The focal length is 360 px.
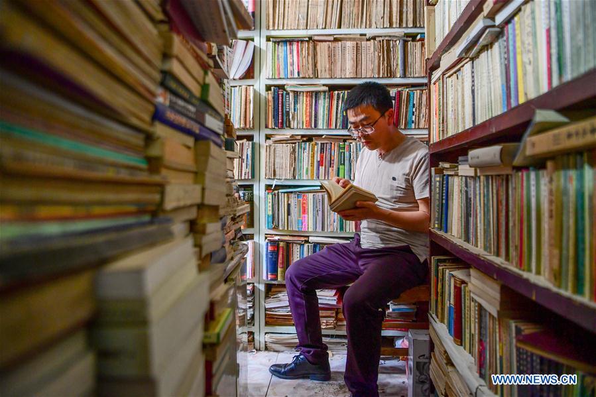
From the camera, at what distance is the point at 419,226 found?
64.8 inches

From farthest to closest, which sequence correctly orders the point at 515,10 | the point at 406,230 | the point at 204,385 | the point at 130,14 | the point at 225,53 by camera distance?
the point at 406,230 → the point at 225,53 → the point at 515,10 → the point at 204,385 → the point at 130,14

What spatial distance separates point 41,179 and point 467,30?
1275 mm

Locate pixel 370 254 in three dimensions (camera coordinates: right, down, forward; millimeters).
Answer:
(349, 266, 1742)

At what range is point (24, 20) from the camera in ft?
1.10

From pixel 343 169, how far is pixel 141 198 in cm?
177

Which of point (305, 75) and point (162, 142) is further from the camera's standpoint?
point (305, 75)

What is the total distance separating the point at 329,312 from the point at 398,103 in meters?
1.31

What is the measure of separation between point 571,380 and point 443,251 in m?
0.84

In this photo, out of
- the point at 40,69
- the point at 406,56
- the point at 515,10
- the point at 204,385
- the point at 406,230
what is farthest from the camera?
the point at 406,56

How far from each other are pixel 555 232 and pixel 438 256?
0.88 meters

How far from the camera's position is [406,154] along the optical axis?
175 centimetres

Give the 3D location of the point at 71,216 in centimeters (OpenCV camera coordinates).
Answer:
(-25, 2, 40)

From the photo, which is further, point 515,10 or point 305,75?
point 305,75

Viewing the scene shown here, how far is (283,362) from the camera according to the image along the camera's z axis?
2080mm

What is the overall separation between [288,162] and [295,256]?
1.89 ft

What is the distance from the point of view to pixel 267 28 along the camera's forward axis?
223 cm

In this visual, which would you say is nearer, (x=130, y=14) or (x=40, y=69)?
(x=40, y=69)

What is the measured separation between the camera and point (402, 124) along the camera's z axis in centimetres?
217

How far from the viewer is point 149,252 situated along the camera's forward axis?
0.47 m

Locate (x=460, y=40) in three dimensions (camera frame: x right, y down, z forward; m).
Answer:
(0.55, -0.54, 1.23)

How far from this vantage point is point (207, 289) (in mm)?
643

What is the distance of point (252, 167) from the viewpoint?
2.26 metres
